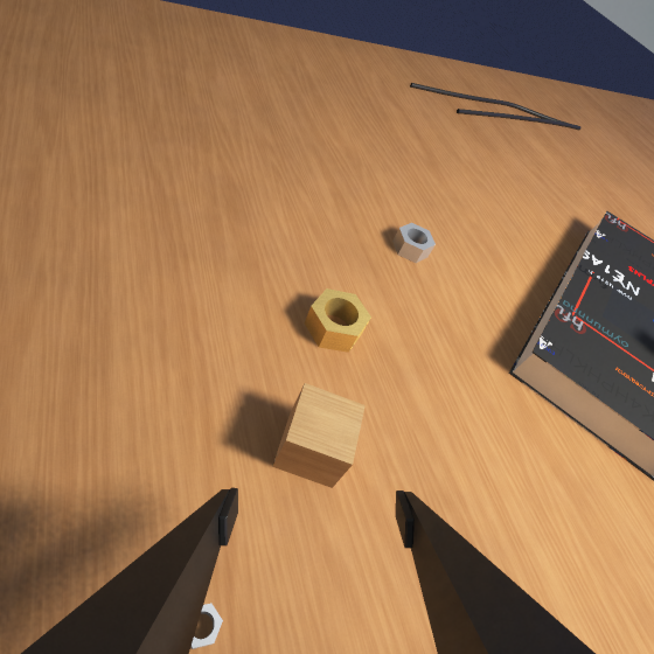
Is it the nut at (x=340, y=310) or the block at (x=320, y=436) that's closer to the camera?
the block
how far apart the nut at (x=340, y=310) and the block at (x=320, y=436)
Give it in millimeters. Roughly is fine.
about 101 millimetres
quick q: the surface at (x=229, y=600) under 400 millimetres from the cam? Write 1 for yes and 0 for no.
1
Is the surface at (x=449, y=425) nearer to the point the photo was taken from than the surface at (x=493, y=162)? Write 1 for yes and 0 for no.
1
Looking at this photo, is the surface at (x=346, y=449) or the surface at (x=581, y=195) farther from where the picture was taken?
the surface at (x=581, y=195)
Please report the distance between the lens and the surface at (x=461, y=161). Give it in millimeters. Roughly is fine.
about 462 millimetres
